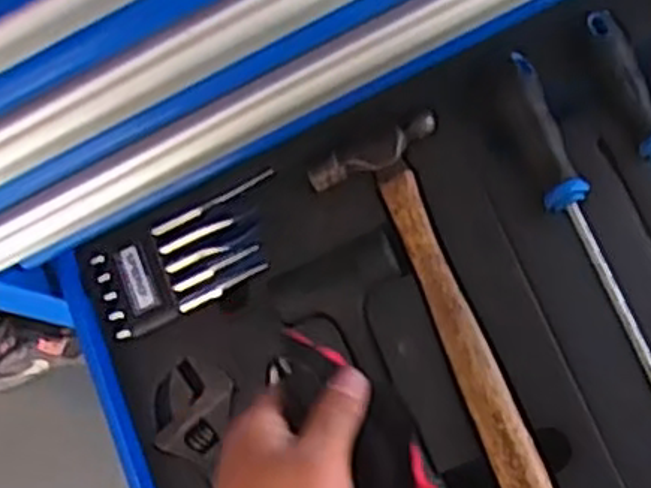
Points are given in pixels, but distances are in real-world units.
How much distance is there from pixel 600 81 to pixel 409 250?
0.557 ft

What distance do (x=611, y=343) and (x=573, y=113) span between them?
157mm

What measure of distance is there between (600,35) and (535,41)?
0.144ft

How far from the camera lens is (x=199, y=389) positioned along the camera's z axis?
658 millimetres

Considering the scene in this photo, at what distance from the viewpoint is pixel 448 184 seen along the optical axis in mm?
639

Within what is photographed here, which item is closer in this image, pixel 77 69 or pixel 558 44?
pixel 77 69

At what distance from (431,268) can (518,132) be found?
0.357ft

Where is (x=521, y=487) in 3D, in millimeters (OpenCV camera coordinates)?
(120, 149, 562)

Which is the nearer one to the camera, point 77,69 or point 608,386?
point 77,69

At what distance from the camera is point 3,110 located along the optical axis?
1.701 feet

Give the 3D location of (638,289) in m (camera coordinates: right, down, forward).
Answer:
(0.197, 0.028, 0.577)

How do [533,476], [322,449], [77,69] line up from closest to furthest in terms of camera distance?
1. [322,449]
2. [77,69]
3. [533,476]

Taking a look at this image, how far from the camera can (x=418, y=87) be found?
2.150 ft

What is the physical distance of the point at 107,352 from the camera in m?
0.683

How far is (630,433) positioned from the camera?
21.85 inches

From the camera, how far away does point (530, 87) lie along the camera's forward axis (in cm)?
63.2

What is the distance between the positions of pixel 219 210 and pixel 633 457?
1.096 feet

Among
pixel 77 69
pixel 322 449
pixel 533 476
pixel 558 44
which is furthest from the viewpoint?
pixel 558 44

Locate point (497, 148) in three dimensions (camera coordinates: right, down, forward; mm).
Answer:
(116, -64, 632)

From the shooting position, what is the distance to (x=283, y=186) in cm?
67.4

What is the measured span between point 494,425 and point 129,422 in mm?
255

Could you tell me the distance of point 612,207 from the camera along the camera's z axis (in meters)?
0.595

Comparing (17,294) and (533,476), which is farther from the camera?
(17,294)
